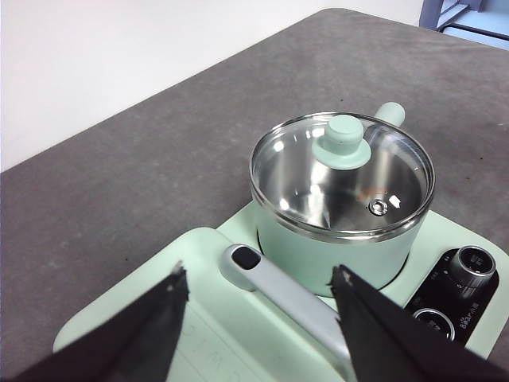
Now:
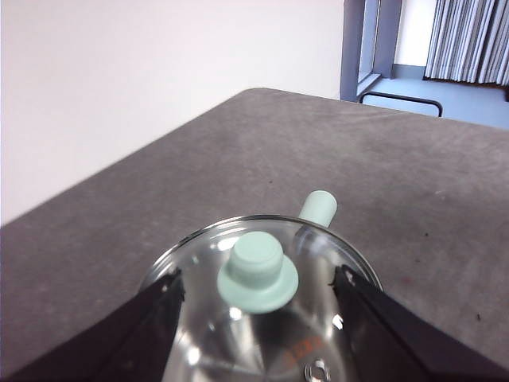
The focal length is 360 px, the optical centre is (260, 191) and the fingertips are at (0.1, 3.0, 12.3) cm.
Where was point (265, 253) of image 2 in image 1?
[351, 128]
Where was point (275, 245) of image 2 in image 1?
[359, 124]
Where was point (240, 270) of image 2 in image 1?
[331, 137]
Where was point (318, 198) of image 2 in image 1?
[390, 108]
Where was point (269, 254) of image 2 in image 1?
[354, 129]
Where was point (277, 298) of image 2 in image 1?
[354, 162]
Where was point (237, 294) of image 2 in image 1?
[325, 156]
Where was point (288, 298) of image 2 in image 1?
[362, 163]
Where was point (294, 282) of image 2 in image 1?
[368, 155]
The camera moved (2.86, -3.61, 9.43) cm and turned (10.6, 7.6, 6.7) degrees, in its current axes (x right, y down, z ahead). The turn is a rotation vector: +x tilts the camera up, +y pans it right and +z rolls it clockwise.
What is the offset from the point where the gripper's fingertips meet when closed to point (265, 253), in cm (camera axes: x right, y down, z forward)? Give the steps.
Same point in image 1: (351, 128)
Lens distortion: small
Corrected for the turn = (351, 128) rotated by (-10.6, -7.6, -6.7) degrees = (297, 189)
Shift in y = 189 - 253 = -64 px
Pixels from centre = 189 - 191 = -2 px
Depth = (focal length × move down - pixels from centre × move ahead) / shift = (360 × (-3.61) - (-2) × 9.43) / (-64) = (-1299.6 - (-18.86)) / (-64) = -1280.74 / (-64) = 20.0 cm
Right of the camera = (x - centre x) × depth / focal length = (265 - 260) × 20.0 / 360 = 0.3 cm
Down from the camera = (y - centre y) × depth / focal length = (253 - 191) × 20.0 / 360 = 3.4 cm
From the fingertips = (right, down, depth) - fingertips = (0.3, 3.4, 20.0) - (0.1, 3.0, 12.3) = (0.2, 0.4, 7.7) cm
Between the fingers? no
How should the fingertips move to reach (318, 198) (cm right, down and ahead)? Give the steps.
Same point in image 1: (390, 108)
Lens distortion: small
Corrected for the turn = (390, 108) rotated by (-10.6, -7.6, -6.7) degrees = (329, 167)
Shift in y = 167 - 198 = -31 px
Pixels from centre = 167 - 191 = -24 px
Depth = (focal length × move down - pixels from centre × move ahead) / shift = (360 × (-3.61) - (-24) × 9.43) / (-31) = (-1299.6 - (-226.32)) / (-31) = -1073.28 / (-31) = 34.6 cm
Right of the camera = (x - centre x) × depth / focal length = (318 - 260) × 34.6 / 360 = 5.6 cm
Down from the camera = (y - centre y) × depth / focal length = (198 - 191) × 34.6 / 360 = 0.7 cm
From the fingertips = (right, down, depth) - fingertips = (5.6, 0.7, 34.6) - (0.1, 3.0, 12.3) = (5.5, -2.3, 22.3) cm
Between the fingers? no
